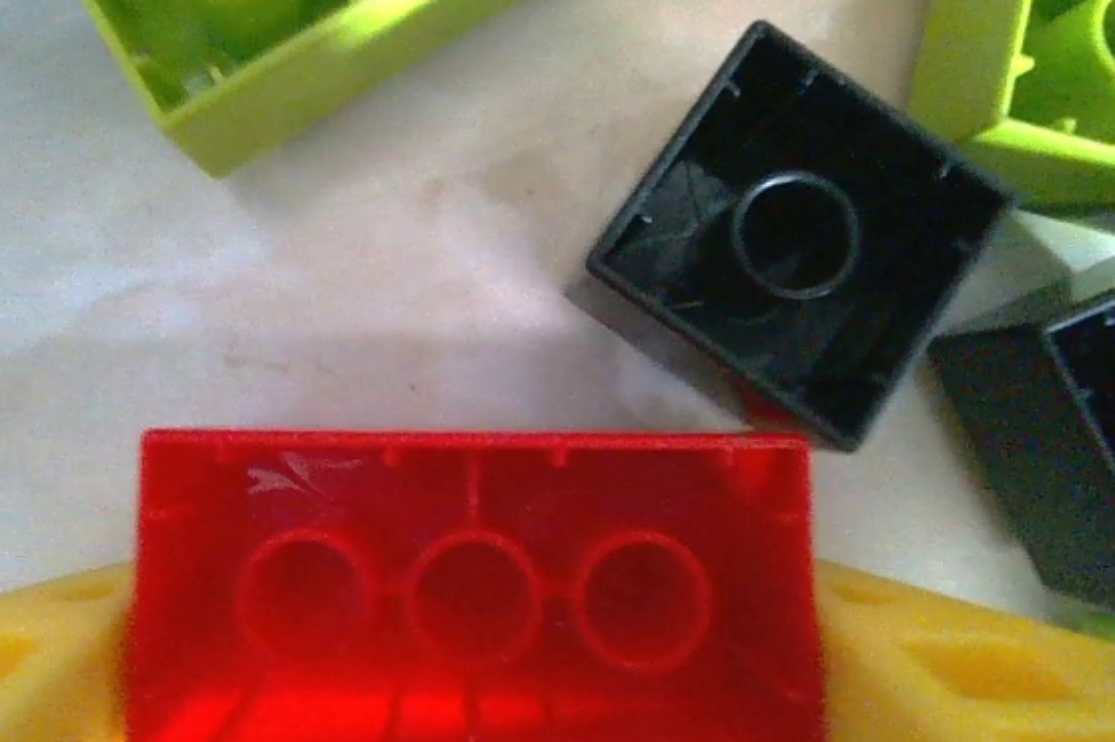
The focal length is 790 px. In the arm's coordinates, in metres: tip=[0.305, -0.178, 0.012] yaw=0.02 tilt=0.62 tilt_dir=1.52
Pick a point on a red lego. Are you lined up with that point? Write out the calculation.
Red lego: at (474, 618)
Spot straight below the gripper: (470, 591)
Error right in the picture ~ -0.001 m
Error up in the picture ~ 0.001 m
Picture right, in the arm's axes = (cos(yaw), sin(yaw)) = (cos(0.02), sin(0.02)) = (1.000, 0.020)
Picture up, in the arm's axes = (-sin(yaw), cos(yaw)) = (-0.020, 1.000)
Move = error right * picture right + error up * picture up = -0.001 * (1.000, 0.020) + 0.001 * (-0.020, 1.000) = (-0.001, 0.001) m
Goal = tip + move = (0.305, -0.178) + (-0.001, 0.001) = (0.304, -0.177) m
Distance to move = sqrt((-0.001)**2 + 0.001**2) = 0.001 m
Lined up (within 0.02 m)? 0.001 < 0.02, so yes
